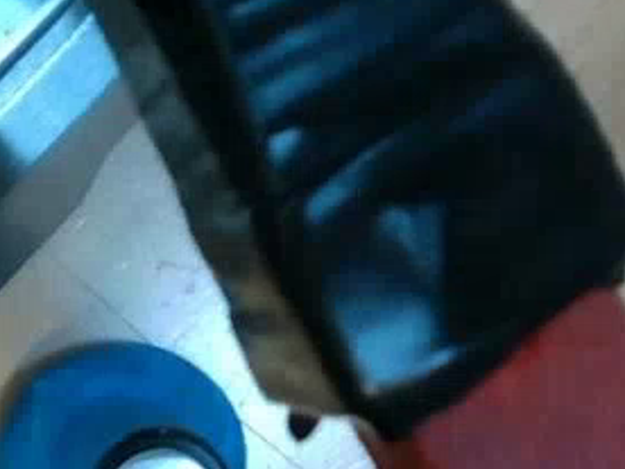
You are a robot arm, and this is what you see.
### Between point 57,39 and point 189,257, which is further from where the shot was taken?
Point 189,257.

### How far from the camera would you say point 202,395 is (centimetres)?
26.8 cm.

### how far apart point 576,55 and point 189,257
Give it in centimetres.
9.7 cm.

### dist point 57,39 to point 125,340 (centimetres)?
7.4 cm.

### how far is point 32,248 from point 202,395 in real life
Give it in centimetres.
4.5 cm.

